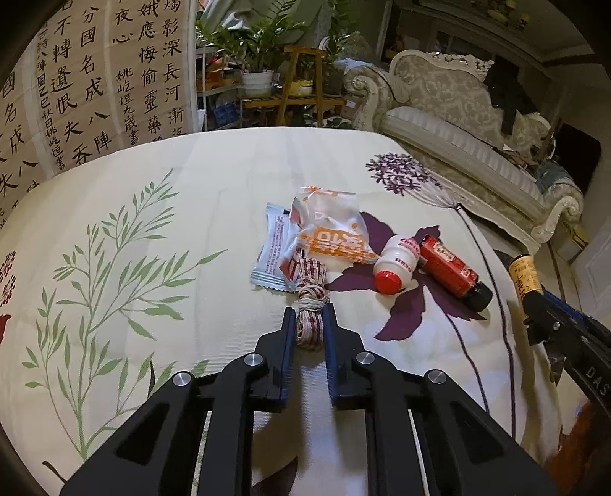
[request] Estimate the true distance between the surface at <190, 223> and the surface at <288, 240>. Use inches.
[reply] approx. 3.3 inches
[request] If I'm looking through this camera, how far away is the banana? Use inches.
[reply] No banana in view, so I can't say.
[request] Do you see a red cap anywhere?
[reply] yes
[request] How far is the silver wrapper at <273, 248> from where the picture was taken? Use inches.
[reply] approx. 6.0 inches
